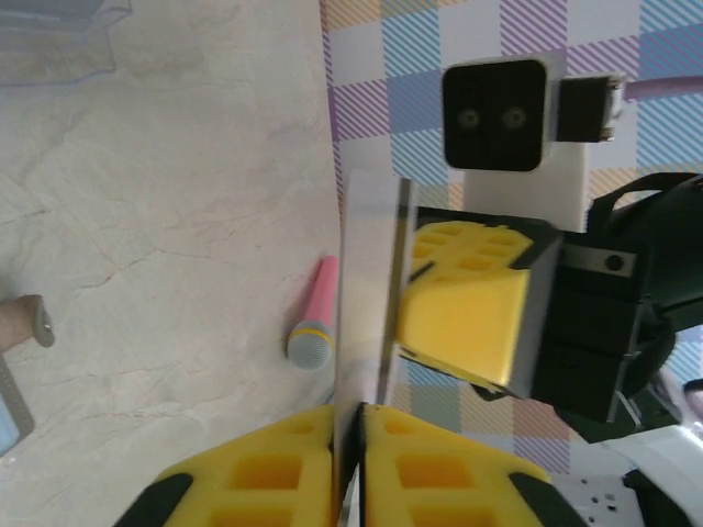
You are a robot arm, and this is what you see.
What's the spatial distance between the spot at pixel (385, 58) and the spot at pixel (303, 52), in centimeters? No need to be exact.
18 cm

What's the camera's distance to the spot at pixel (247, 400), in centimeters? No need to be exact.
41 cm

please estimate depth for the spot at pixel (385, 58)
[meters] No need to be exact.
0.68 m

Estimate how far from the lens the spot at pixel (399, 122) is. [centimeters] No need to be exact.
70 cm

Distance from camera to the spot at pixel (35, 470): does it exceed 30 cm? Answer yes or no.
no

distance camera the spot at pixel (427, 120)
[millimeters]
681 mm

